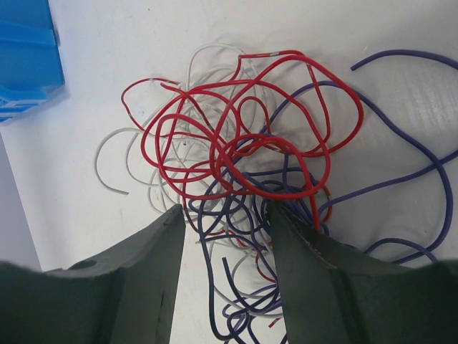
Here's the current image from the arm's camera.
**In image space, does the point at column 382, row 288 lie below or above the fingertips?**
In the photo, the point at column 382, row 288 is below the fingertips.

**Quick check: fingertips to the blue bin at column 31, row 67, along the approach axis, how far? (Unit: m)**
The blue bin: 0.189 metres.

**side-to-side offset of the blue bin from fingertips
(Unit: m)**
Looks like 0.206 metres to the left.

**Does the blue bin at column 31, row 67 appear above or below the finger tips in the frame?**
In the frame, the blue bin at column 31, row 67 is above the finger tips.

